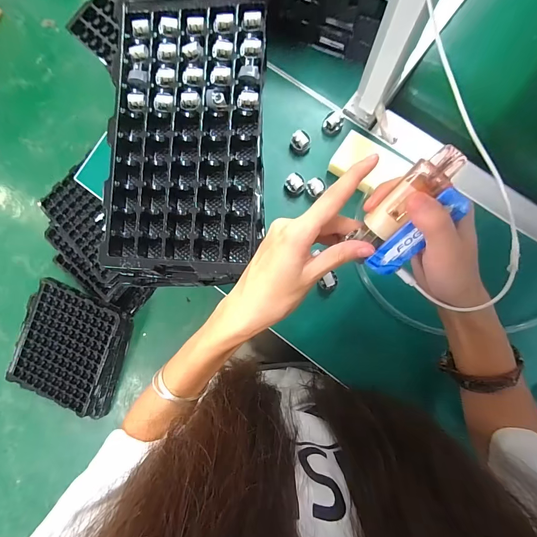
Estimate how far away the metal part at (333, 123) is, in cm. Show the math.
Endpoints: (332, 111), (332, 137)
Real size ~ 3.5 cm
Size in the image = 137 - 111 = 26 px
Focal length ~ 310 px
Distance = focal length * real size / size in the image = 310 * 3.5 / 26 = 41.7 cm
